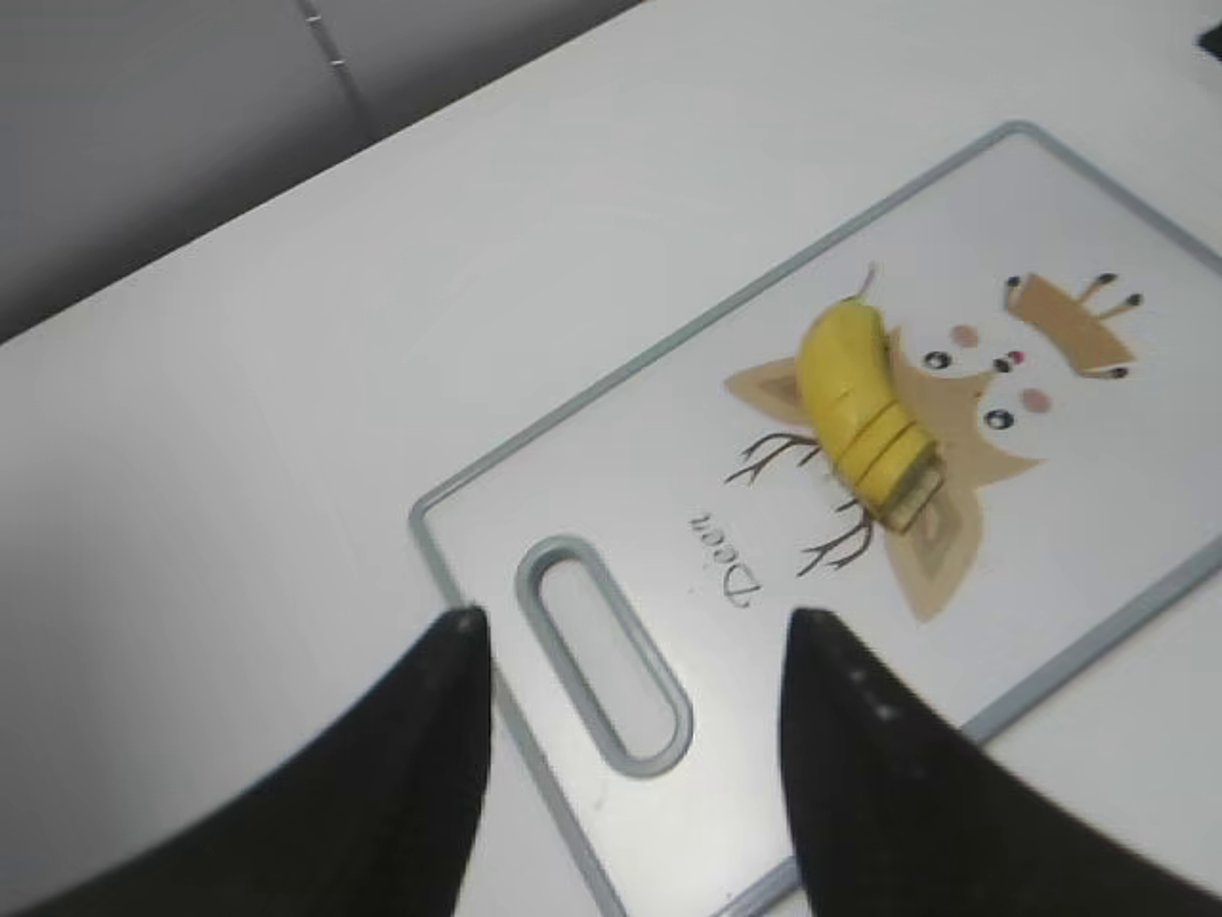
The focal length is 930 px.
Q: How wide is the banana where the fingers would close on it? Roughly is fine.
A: Best guess: 36 mm.
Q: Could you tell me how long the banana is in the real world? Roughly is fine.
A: close to 96 mm
